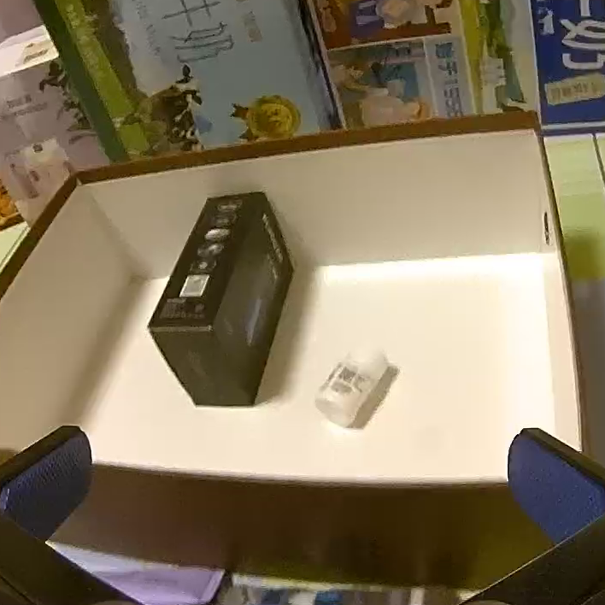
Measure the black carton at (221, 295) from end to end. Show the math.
Physical span ≈ 14.6 cm
Endpoints: (191, 397), (253, 192)
Span in the image = sqrt((253 - 191)^2 + (397 - 192)^2) = 214 px
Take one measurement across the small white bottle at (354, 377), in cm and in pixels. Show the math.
Physical span ≈ 4.9 cm
Endpoints: (331, 422), (369, 350)
Span in the image = sqrt((369 - 331)^2 + (422 - 350)^2) = 81 px
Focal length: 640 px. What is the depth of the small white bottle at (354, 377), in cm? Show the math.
Distance = focal length * physical span / span in the image = 640 * 4.9 / 81 = 38.7 cm
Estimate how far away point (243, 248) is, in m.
0.412
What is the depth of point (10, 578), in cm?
6.2
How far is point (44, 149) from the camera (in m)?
0.584
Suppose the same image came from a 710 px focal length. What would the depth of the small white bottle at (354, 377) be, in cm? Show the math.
Distance = focal length * physical span / span in the image = 710 * 4.9 / 81 = 43.0 cm
